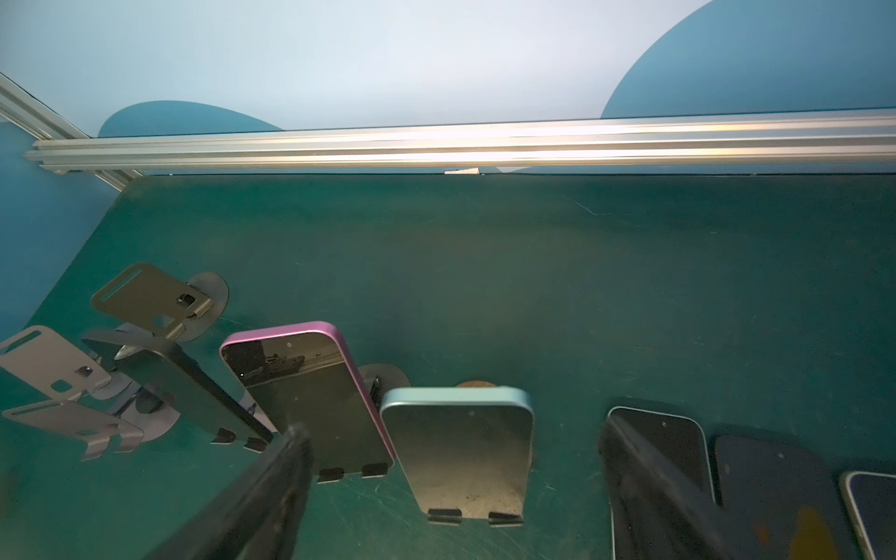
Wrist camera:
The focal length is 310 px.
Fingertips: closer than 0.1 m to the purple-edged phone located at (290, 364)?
no
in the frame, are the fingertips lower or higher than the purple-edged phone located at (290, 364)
lower
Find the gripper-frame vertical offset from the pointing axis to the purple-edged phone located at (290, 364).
down: 0.050 m
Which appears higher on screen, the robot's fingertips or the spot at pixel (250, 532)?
the robot's fingertips
